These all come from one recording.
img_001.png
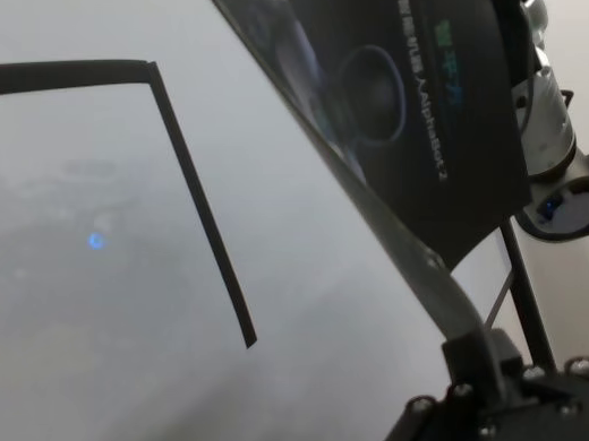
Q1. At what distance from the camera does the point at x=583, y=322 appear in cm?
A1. 141.8

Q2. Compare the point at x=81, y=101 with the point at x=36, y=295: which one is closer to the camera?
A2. point at x=36, y=295

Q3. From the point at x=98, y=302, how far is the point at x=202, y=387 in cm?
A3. 9.8

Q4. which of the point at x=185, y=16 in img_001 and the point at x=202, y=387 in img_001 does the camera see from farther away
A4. point at x=185, y=16 in img_001

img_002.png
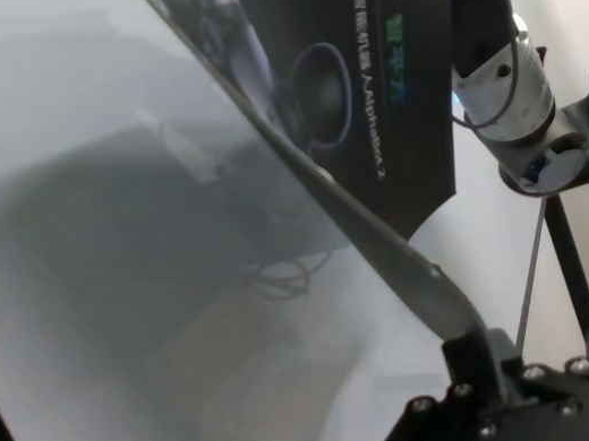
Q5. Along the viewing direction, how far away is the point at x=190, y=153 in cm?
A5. 30.4

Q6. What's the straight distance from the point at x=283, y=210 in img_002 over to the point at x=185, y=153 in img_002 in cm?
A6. 7.9

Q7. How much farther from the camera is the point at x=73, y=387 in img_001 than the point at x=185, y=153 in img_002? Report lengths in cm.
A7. 5.3

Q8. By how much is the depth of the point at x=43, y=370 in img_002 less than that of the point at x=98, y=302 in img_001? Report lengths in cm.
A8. 17.4

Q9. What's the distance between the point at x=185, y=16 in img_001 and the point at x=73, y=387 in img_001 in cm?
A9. 30.5

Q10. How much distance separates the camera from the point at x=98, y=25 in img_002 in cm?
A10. 27.3

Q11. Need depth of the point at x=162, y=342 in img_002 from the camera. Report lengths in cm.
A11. 25.9

